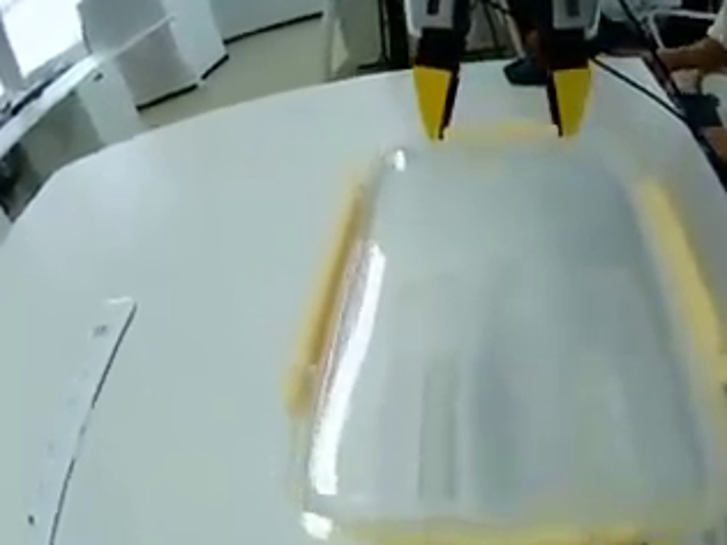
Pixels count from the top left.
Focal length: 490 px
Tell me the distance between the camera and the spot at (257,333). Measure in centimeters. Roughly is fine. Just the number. 37
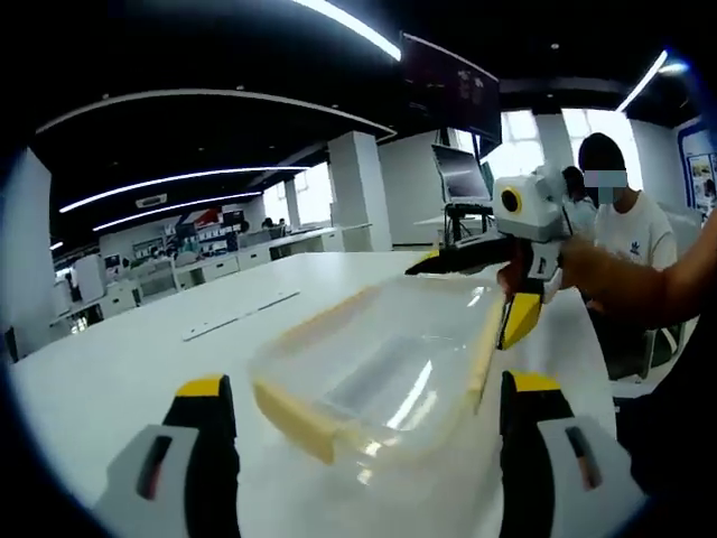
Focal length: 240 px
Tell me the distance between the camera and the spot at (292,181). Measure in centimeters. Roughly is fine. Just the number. 548
